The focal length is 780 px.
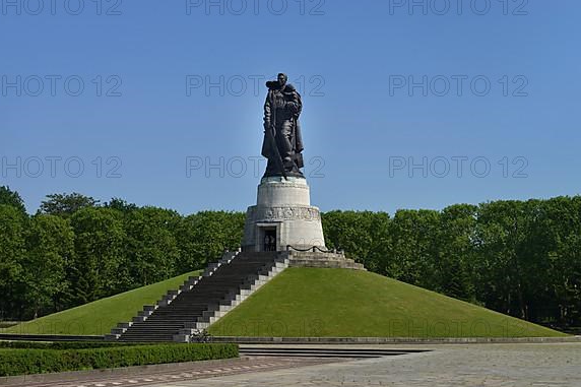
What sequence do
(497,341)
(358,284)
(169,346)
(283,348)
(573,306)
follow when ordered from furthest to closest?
(573,306)
(358,284)
(497,341)
(283,348)
(169,346)

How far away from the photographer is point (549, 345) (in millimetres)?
44611

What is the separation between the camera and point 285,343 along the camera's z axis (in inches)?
1707

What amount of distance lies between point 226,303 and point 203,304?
1.50 metres

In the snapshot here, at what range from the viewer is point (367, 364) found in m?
29.9

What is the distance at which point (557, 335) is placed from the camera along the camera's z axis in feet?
171

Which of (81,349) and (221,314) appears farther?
(221,314)

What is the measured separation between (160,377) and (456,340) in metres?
25.1

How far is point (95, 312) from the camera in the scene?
55675mm

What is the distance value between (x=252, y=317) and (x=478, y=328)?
14.3 m

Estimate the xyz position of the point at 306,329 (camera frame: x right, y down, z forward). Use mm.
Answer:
(926, 8015, 45991)

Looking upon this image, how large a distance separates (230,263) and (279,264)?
406cm

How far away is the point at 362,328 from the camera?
46.4 metres

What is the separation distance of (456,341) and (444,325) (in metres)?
2.92

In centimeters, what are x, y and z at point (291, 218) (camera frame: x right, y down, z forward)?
(4, 199, 6131)

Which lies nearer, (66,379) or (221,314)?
(66,379)

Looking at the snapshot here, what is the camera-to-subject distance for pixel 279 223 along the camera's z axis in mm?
61210

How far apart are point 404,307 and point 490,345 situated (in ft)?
28.8

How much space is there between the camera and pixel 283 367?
29642 mm

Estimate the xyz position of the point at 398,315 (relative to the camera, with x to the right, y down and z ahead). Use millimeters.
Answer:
(6861, 7734, 49593)

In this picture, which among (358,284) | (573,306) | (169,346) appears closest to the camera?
(169,346)

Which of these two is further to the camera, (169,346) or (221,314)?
(221,314)

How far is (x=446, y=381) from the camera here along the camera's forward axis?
74.2ft
